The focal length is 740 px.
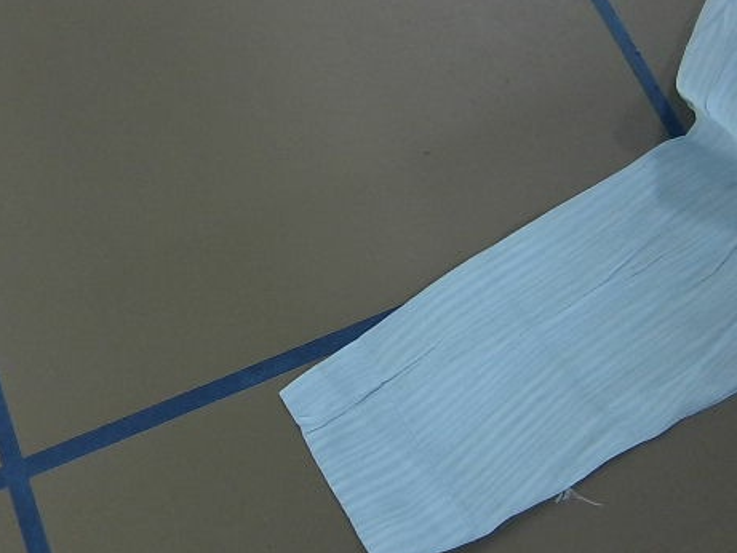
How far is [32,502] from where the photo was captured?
13.87 inches

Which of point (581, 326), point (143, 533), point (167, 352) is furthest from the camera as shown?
point (581, 326)

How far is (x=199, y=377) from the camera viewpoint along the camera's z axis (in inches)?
14.82

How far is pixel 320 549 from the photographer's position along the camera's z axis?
36.1 cm

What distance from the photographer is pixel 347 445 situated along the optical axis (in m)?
0.374

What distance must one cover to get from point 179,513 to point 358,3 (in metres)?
0.304

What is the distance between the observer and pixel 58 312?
0.377m

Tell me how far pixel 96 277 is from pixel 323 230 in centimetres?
12.3

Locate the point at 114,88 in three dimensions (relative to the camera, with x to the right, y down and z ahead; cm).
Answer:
(-14.4, -10.7, 41.4)

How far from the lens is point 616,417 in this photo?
0.391 meters

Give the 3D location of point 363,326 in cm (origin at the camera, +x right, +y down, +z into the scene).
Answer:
(-0.3, 2.7, 39.3)

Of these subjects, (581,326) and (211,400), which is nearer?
(211,400)

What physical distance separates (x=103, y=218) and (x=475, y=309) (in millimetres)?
206

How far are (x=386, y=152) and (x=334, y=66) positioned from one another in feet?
0.201

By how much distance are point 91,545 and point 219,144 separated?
0.217 metres

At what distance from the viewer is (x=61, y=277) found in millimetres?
382

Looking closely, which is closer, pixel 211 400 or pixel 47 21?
pixel 211 400

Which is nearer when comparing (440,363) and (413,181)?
(440,363)

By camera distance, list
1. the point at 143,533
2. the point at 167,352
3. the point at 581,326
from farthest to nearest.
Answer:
the point at 581,326, the point at 167,352, the point at 143,533

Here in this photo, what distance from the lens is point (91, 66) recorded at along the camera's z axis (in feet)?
1.365

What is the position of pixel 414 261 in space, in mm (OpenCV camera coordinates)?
(25, -8, 405)

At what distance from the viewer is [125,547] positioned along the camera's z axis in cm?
35.1

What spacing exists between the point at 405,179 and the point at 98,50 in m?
0.192
